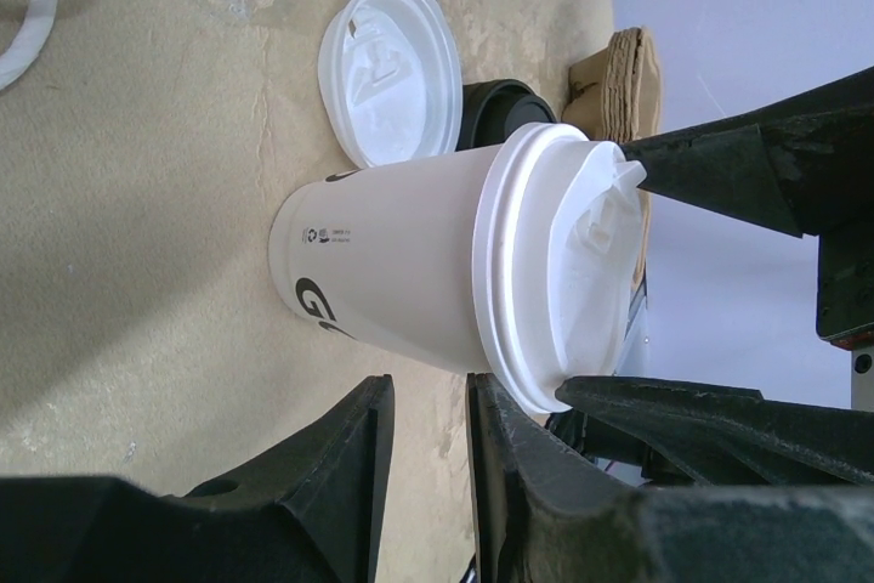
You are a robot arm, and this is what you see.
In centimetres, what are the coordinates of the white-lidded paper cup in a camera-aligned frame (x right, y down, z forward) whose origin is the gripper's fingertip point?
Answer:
(0.7, -3.6, -0.7)
